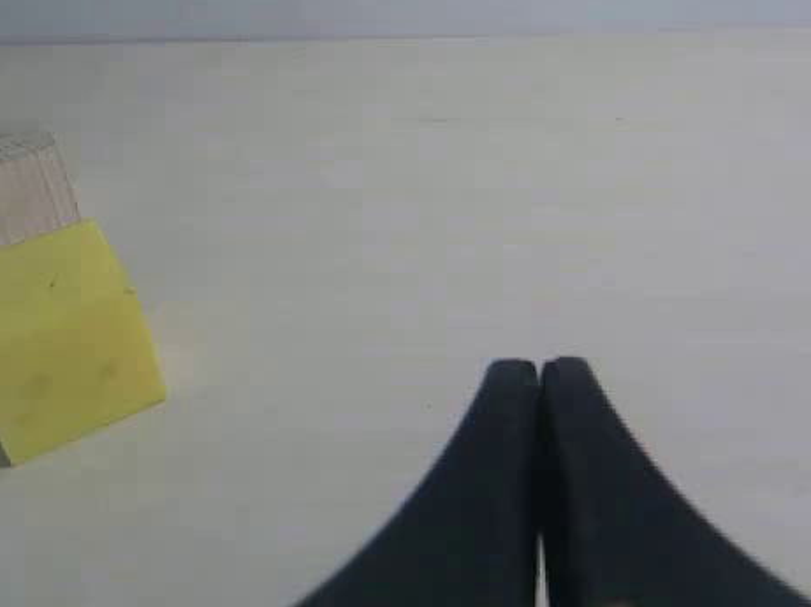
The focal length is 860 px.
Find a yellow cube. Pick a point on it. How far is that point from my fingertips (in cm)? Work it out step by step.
Where the fingertips would meet: at (538, 427), depth ~ 12.0 cm
Yellow cube: at (58, 340), depth ~ 32.8 cm
Forward = object depth - fingertip depth = 32.8 - 12.0 = 20.8 cm
Right of the fingertips ~ -17.7 cm
Down from the fingertips ~ 2.5 cm
Distance = sqrt(forward**2 + right**2 + down**2) = sqrt(20.8**2 + (-17.7)**2 + 2.5**2) = 27.4 cm
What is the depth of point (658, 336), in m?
0.400
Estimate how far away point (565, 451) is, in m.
0.091
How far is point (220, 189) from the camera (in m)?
0.511
